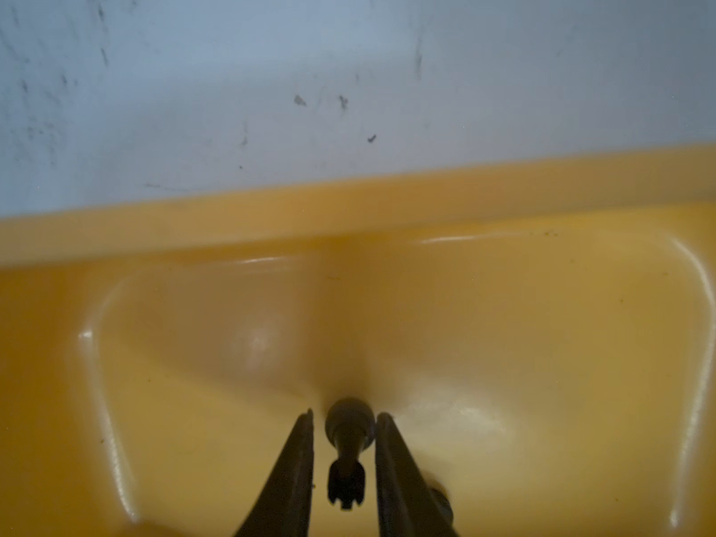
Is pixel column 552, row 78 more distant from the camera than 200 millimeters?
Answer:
No
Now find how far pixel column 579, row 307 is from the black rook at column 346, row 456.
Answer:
88 millimeters
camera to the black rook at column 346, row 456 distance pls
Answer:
91 millimeters
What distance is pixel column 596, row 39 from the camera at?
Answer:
88 millimeters
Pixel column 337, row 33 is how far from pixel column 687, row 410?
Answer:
166 millimeters
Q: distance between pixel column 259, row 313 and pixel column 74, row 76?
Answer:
90 millimeters
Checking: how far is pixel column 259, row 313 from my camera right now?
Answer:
103 millimeters
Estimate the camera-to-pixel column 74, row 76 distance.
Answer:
89 millimeters
